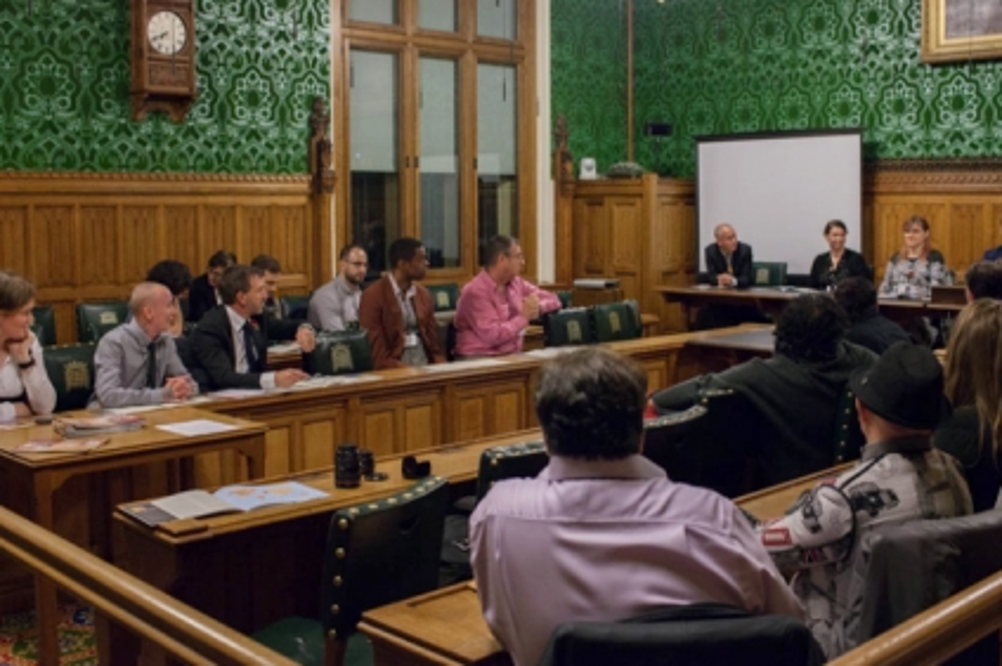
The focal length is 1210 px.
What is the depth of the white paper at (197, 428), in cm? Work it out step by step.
Endpoints: (164, 431), (232, 423)
Physical span ~ 27.5 cm
Apparent span = sqrt((232 - 164)**2 + (431 - 423)**2) = 68 px
Distance from the camera = focal length * physical span / apparent span = 1210 * 27.5 / 68 = 489.3 cm
